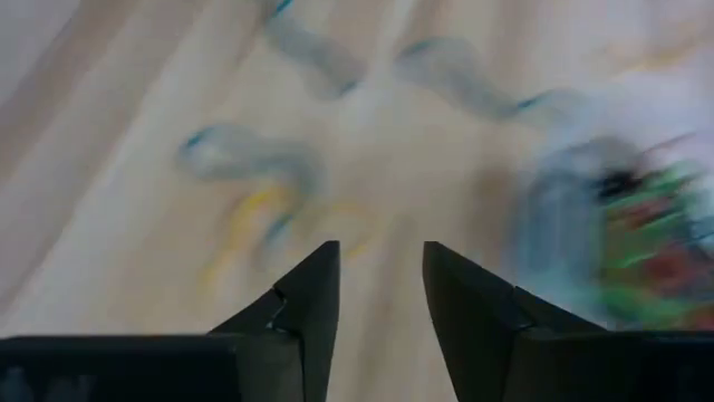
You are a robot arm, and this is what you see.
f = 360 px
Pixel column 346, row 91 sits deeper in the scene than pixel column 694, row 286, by 70 mm.
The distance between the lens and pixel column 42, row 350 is 33 mm.
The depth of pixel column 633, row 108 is 299 mm.
